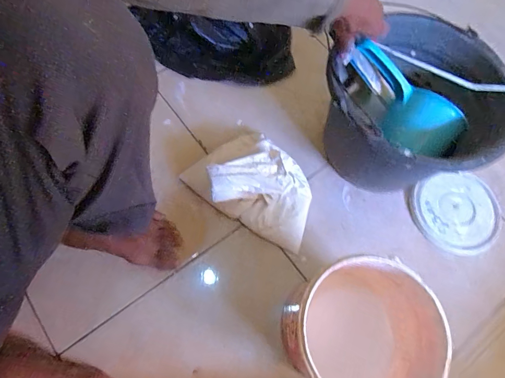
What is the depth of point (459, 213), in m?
0.629
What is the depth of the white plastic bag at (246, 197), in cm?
60.5
